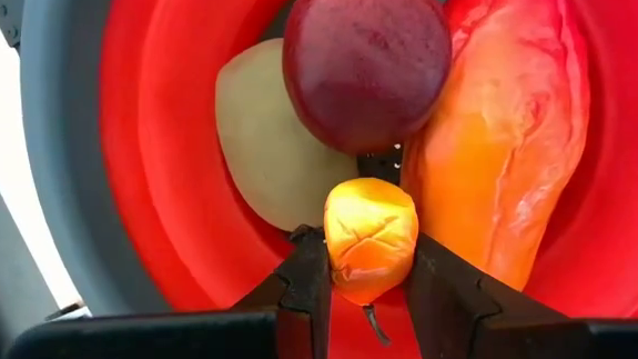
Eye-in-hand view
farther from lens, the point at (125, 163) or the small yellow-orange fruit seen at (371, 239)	the point at (125, 163)
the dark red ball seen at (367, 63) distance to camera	8.4 cm
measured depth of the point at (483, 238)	10.6 cm
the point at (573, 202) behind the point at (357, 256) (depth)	3.1 cm
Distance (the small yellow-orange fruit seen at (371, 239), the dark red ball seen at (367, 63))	4.2 cm
